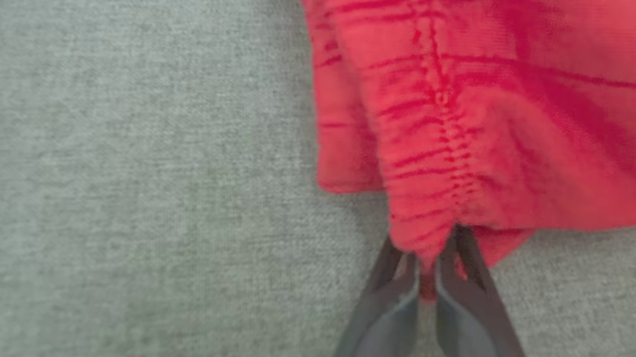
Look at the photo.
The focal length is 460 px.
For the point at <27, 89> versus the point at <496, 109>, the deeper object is the point at <27, 89>.
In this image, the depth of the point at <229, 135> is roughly 4.4 inches.
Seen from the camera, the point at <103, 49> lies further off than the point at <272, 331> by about 1.3 inches.
